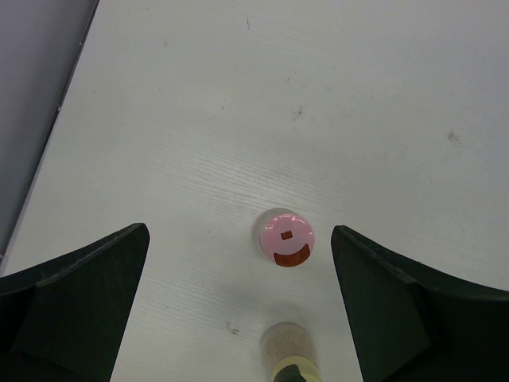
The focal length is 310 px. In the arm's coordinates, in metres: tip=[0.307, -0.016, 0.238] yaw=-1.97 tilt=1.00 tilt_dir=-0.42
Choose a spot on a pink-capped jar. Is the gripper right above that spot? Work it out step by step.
Pink-capped jar: pixel (287, 237)
Where the gripper would land: (241, 232)
Error right in the picture: about 0.039 m
Error up in the picture: about -0.004 m
Picture right, in the arm's axes = (cos(yaw), sin(yaw)) = (cos(-1.97), sin(-1.97)) = (-0.389, -0.921)
Picture up, in the arm's axes = (-sin(yaw), cos(yaw)) = (0.921, -0.389)
Move = error right * picture right + error up * picture up = 0.039 * (-0.389, -0.921) + (-0.004) * (0.921, -0.389) = (-0.019, -0.034) m
Target = tip + move = (0.307, -0.016) + (-0.019, -0.034) = (0.288, -0.050) m
Length of the move = sqrt((-0.019)^2 + (-0.034)^2) = 0.039 m
Lined up (within 0.02 m)? 0.039 >= 0.02, so no
